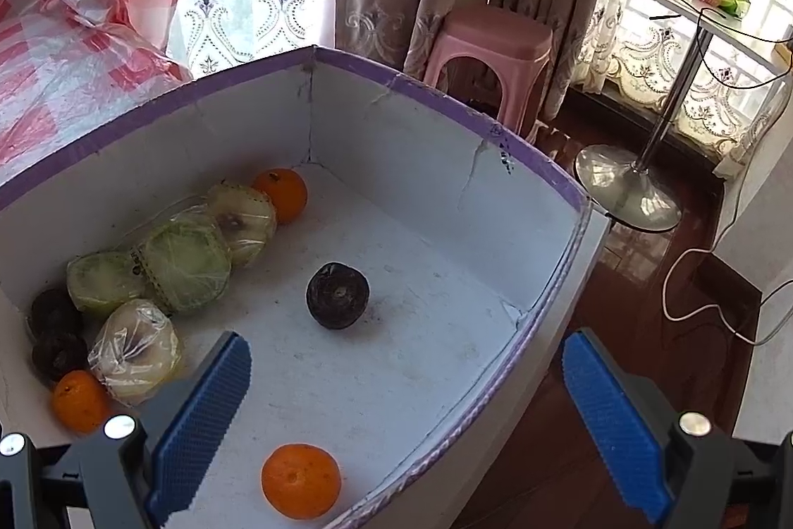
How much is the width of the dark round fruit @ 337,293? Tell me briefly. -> It measures about 3.9 cm.
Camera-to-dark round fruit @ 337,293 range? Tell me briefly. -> It's about 27.3 cm away.
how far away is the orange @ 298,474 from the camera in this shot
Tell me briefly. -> 18.3 cm from the camera.
